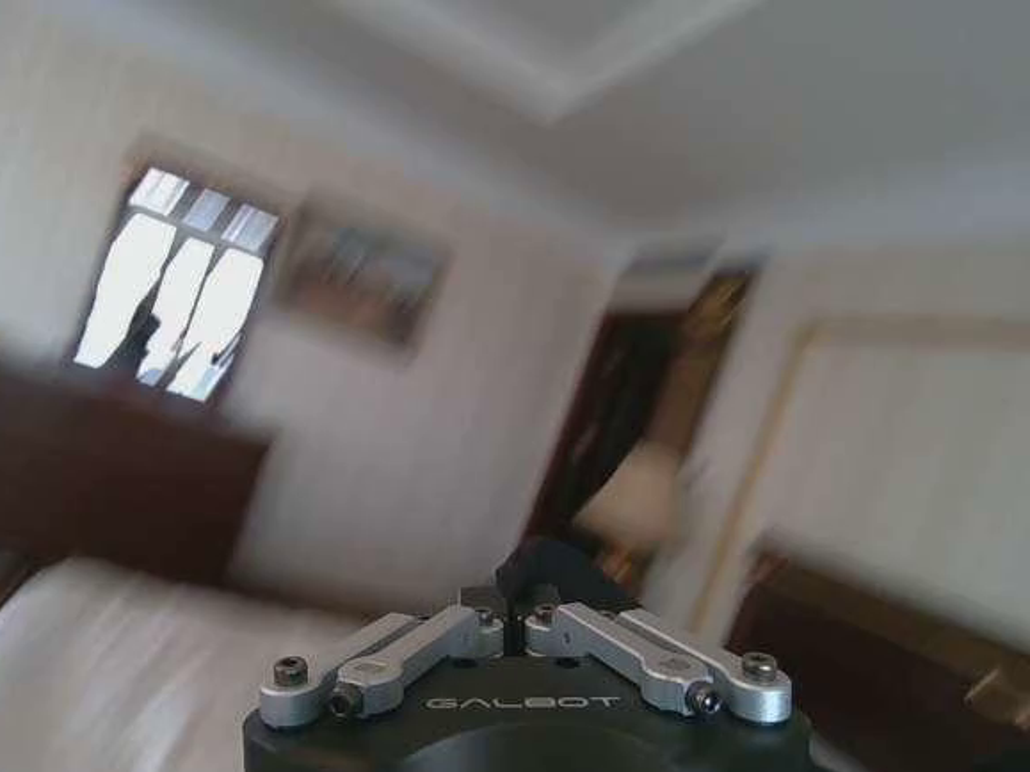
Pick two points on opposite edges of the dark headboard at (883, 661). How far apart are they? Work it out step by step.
Real span: about 43.6 cm
Edge pixels: (840, 748), (912, 605)
Apparent span = sqrt((912 - 840)^2 + (748 - 605)^2) = 160 px
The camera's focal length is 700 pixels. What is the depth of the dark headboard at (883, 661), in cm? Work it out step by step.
Depth = focal length * real span / apparent span = 700 * 43.6 / 160 = 190.8 cm
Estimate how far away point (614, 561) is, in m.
2.701
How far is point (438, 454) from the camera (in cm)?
369.3
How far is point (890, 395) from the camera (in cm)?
211.7
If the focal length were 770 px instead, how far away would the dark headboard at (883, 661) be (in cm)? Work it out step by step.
Depth = focal length * real span / apparent span = 770 * 43.6 / 160 = 209.8 cm
